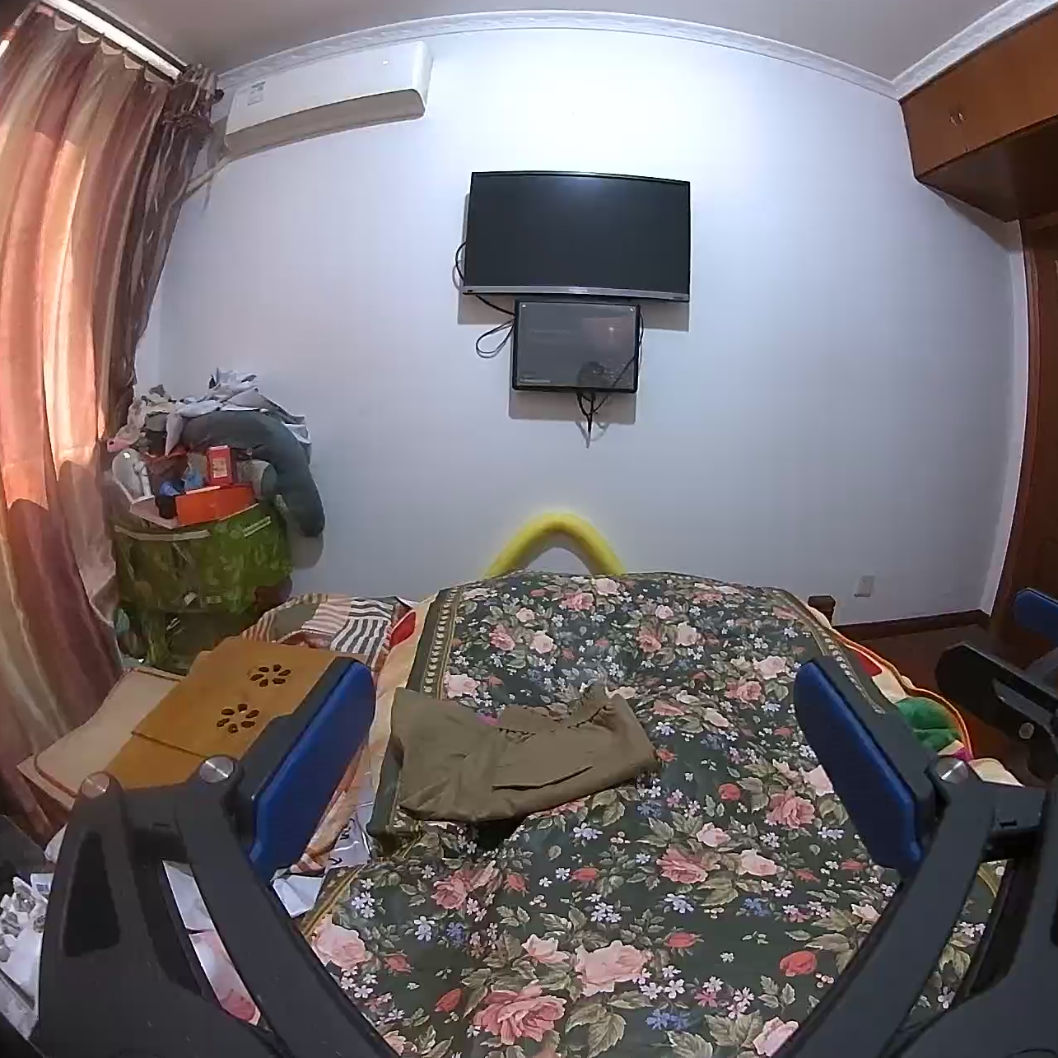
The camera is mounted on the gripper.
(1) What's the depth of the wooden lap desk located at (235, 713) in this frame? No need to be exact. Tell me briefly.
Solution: Maybe 25 inches.
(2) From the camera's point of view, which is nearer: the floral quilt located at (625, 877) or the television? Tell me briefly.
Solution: The floral quilt, by the look of it.
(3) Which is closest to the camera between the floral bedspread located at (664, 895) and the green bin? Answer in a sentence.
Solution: The floral bedspread is in front.
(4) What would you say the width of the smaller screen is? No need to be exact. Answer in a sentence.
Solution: It measures about 15 inches.
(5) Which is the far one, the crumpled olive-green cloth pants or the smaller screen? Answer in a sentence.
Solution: The smaller screen is deeper.
